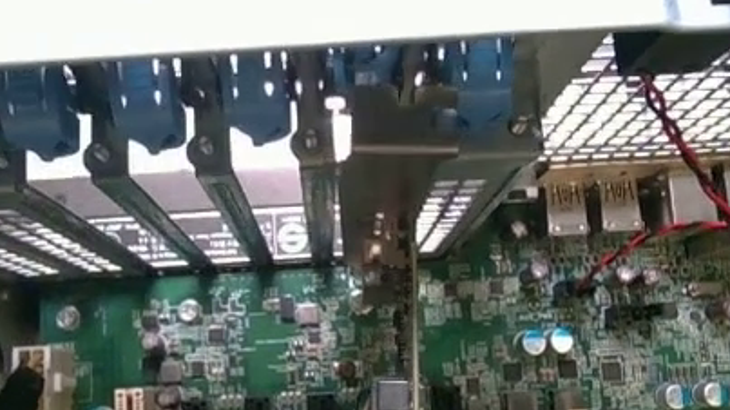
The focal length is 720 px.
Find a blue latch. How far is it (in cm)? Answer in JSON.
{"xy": [147, 106], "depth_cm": 12.7}
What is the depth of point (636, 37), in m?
0.116
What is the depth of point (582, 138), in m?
0.194
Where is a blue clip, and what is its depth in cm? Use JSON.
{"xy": [38, 118], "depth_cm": 12.7}
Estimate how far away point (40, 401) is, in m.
0.216
